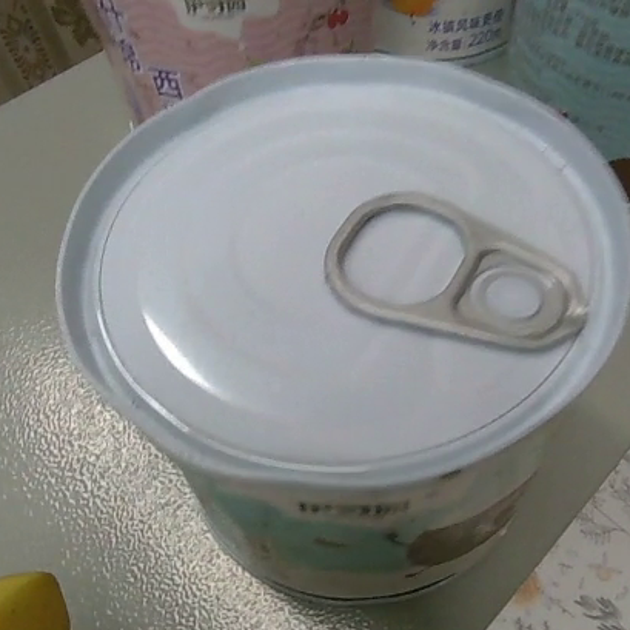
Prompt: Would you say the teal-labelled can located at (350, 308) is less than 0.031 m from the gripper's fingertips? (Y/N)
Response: N

